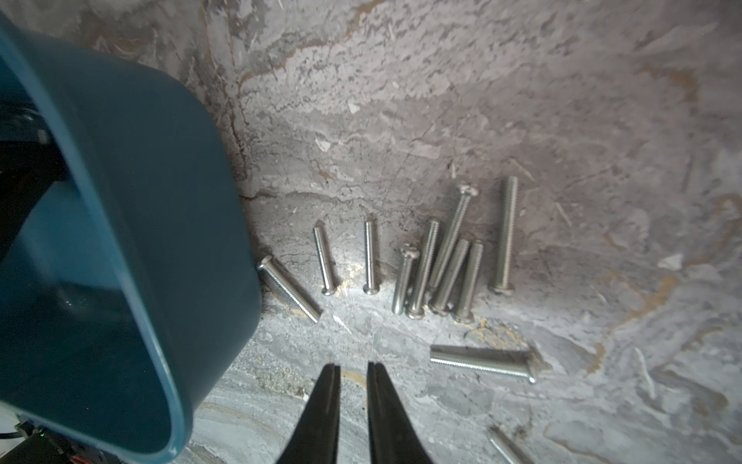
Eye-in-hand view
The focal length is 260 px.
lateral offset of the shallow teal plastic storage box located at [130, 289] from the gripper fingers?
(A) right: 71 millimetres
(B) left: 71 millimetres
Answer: B
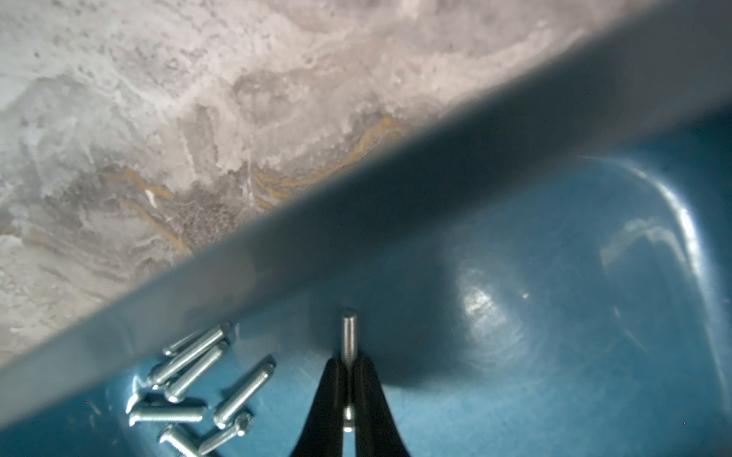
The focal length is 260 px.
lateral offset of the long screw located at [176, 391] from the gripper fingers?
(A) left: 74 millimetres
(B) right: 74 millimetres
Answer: A
